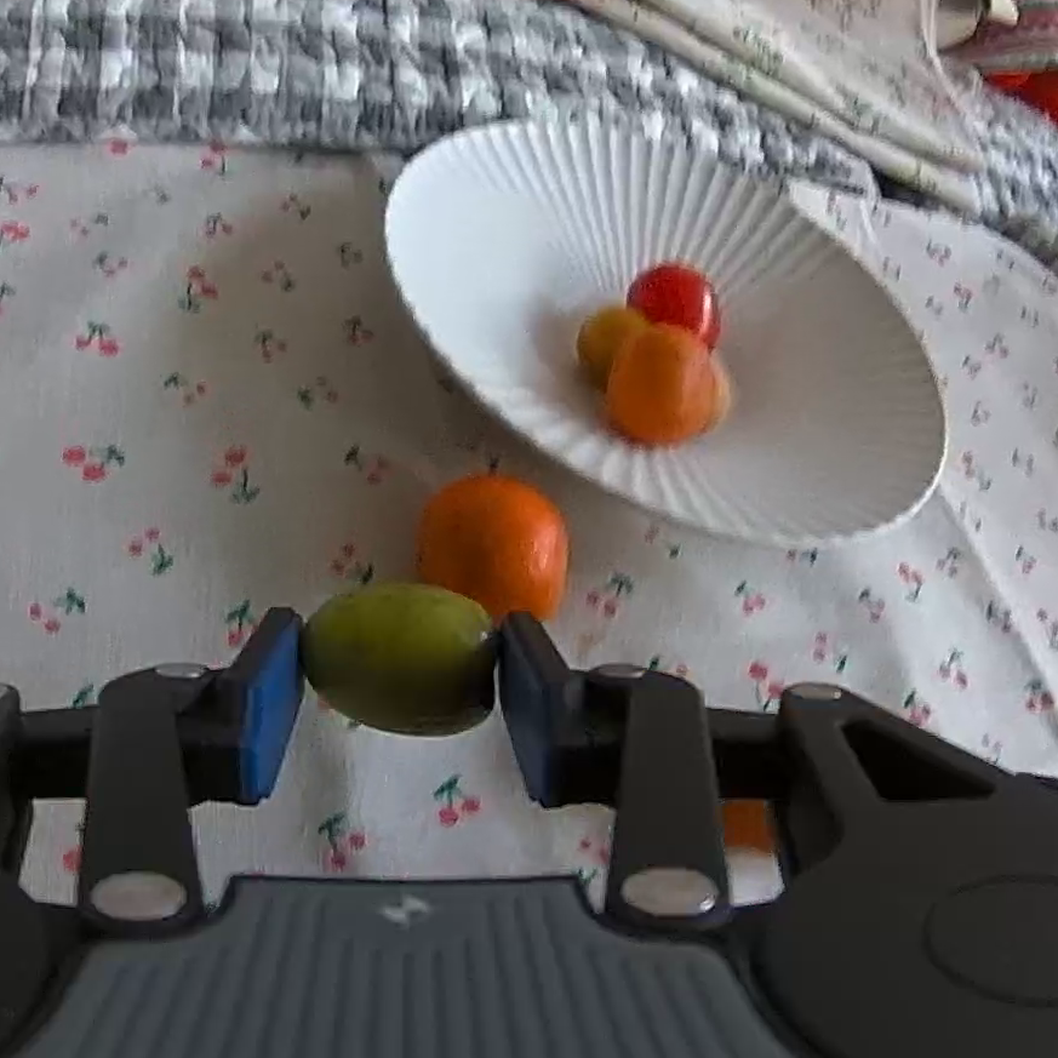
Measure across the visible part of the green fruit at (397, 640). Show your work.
Actual size ≈ 2.5 cm
Opposite edges: (397, 582), (397, 733)
Size in pixels = 733 - 582 = 151 px
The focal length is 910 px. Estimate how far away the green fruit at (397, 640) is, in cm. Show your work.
Distance = focal length × actual size / size in pixels = 910 × 2.5 / 151 = 15.1 cm
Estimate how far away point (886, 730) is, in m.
0.08
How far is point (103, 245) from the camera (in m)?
0.31
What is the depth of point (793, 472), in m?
0.28
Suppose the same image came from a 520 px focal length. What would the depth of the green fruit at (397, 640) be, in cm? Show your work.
Distance = focal length × actual size / size in pixels = 520 × 2.5 / 151 = 8.6 cm
